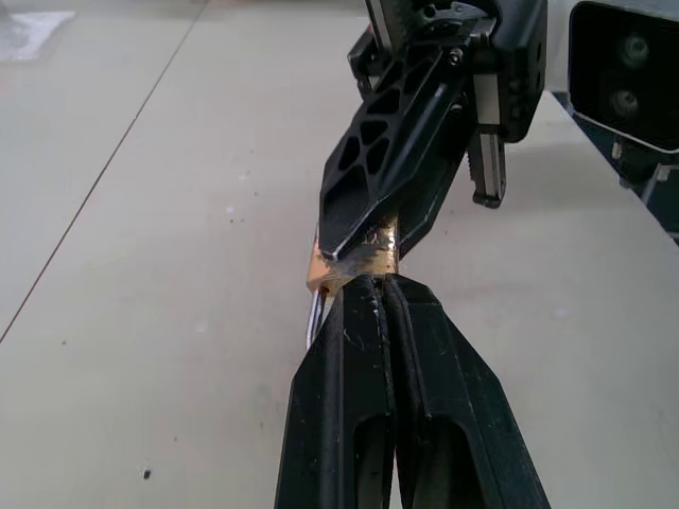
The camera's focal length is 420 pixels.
Query: At what distance from the camera does the padlock at (354, 264) appear? Tell me briefly.
Result: Looks like 4.2 inches.
Query: What is the depth value of pixel (403, 191)? Tell me briefly.
Result: Looks like 4.3 inches.
Query: Distance, the padlock at (354, 264) to pixel (50, 409)? Tell me briefly.
Result: Just about 6.5 inches.
Query: i need the depth for pixel (146, 450)
Tell me briefly.
Result: About 6.7 inches from the camera.
Query: Please report how much more distance separates the camera from pixel (559, 246) than from pixel (334, 262). Tell me briefly.
Result: Around 5.7 inches deeper.
Query: What's the range from the camera to pixel (50, 409)? Tell me briefly.
Result: About 7.2 inches.
Query: What depth would a depth sensor at the camera report for pixel (521, 298)? Tell me briefly.
Result: Its depth is about 8.9 inches.
Query: Quick one: depth of pixel (638, 29)? Tell me briefly.
Result: Maybe 4.4 inches.
